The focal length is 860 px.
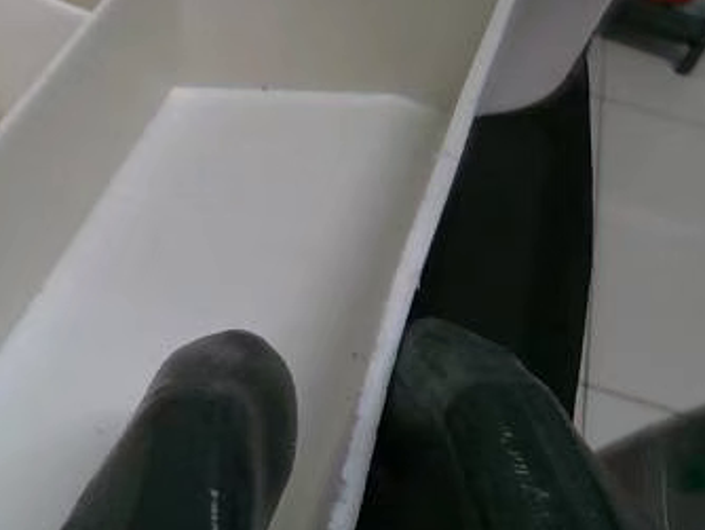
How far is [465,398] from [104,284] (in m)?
0.085

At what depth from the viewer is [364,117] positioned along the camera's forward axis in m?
0.180

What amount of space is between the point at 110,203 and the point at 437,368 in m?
0.091

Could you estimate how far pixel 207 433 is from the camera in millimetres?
69

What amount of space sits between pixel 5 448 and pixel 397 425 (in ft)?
0.218

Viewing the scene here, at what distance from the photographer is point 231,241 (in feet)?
0.504

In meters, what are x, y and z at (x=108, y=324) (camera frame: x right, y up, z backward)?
(-0.040, -0.010, -0.137)

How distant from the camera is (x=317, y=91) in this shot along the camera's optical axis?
186mm

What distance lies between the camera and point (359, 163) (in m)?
0.171

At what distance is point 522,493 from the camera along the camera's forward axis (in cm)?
6.7

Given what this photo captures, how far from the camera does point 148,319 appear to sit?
0.453ft

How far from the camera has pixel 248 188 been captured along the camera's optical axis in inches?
6.52

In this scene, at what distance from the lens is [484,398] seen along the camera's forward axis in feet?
0.243

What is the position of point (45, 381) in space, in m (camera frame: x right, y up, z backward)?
(-0.048, -0.018, -0.129)

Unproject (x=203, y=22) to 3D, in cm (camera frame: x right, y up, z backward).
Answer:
(-3.0, 4.8, -17.0)
